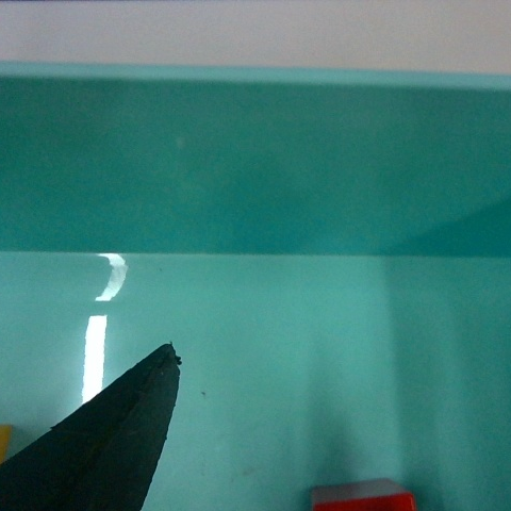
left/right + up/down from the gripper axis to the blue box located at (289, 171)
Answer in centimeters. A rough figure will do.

It's 2 cm left and 3 cm up in the gripper's frame.

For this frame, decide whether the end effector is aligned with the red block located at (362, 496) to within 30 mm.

nope

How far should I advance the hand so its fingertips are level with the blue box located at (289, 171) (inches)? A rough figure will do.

2 in from the fingertips.

